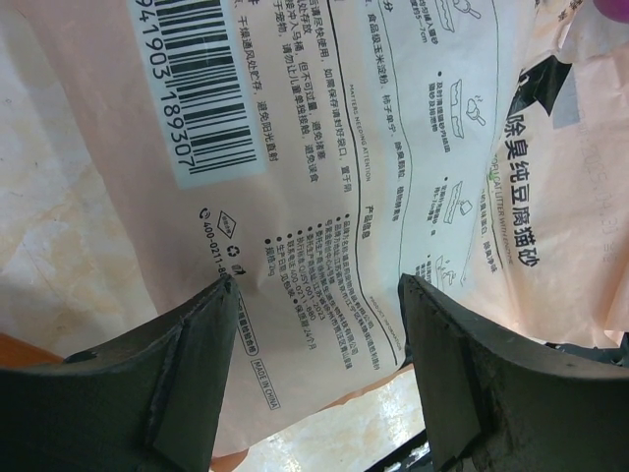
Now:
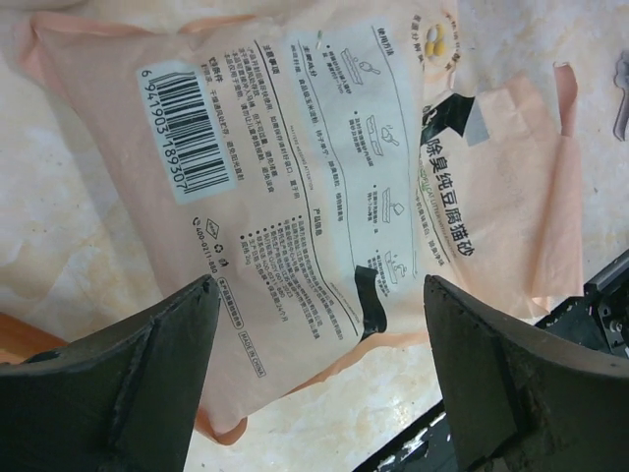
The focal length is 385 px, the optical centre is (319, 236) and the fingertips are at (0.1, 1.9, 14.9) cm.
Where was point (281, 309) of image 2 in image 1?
[310, 334]
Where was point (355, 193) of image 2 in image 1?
[421, 187]
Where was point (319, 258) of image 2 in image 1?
[361, 265]
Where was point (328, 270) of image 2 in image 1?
[369, 281]
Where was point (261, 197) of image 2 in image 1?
[300, 187]
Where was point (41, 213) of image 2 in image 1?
out of view
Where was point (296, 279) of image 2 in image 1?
[330, 294]
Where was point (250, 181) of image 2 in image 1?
[286, 164]
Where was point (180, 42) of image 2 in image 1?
out of view
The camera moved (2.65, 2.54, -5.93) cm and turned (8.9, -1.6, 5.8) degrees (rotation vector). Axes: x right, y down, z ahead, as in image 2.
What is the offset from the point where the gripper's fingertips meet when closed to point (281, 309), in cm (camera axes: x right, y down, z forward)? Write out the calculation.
Match in image 1: (310, 334)
Lens distortion: small
Corrected for the turn = (310, 334) rotated by (-8.9, 1.6, -5.8) degrees = (334, 401)
Parallax in y = 401 − 309 = 92 px
Pixels from centre = 401 − 236 = 165 px
Depth = (focal length × move down − pixels from centre × move ahead) / parallax = (385 × 2.54 − 165 × (-5.93)) / 92 = (977.9 − (-978.45)) / 92 = 1956.35 / 92 = 21.3 cm
Right of the camera = (x − centre x) × depth / focal length = (281 − 319) × 21.3 / 385 = -2.1 cm
Down from the camera = (y − centre y) × depth / focal length = (309 − 236) × 21.3 / 385 = 4.0 cm
Offset = (right, down, depth) − fingertips = (-2.1, 4.0, 21.3) − (0.1, 1.9, 14.9) = (-2.2, 2.1, 6.4) cm
Between the fingers? no
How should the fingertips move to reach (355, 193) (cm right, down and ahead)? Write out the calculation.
Match in image 1: (421, 187)
Lens distortion: small
Corrected for the turn = (421, 187) rotated by (-8.9, 1.6, -5.8) degrees = (429, 236)
Parallax in x = 429 − 355 = 74 px
Pixels from centre = 429 − 319 = 110 px
Depth = (focal length × move right − pixels from centre × move ahead) / parallax = (385 × 2.65 − 110 × (-5.93)) / 74 = (1020.25 − (-652.3)) / 74 = 1672.55 / 74 = 22.6 cm
Right of the camera = (x − centre x) × depth / focal length = (355 − 319) × 22.6 / 385 = 2.1 cm
Down from the camera = (y − centre y) × depth / focal length = (193 − 236) × 22.6 / 385 = -2.5 cm
Offset = (right, down, depth) − fingertips = (2.1, -2.5, 22.6) − (0.1, 1.9, 14.9) = (2.0, -4.4, 7.7) cm
Between the fingers? no
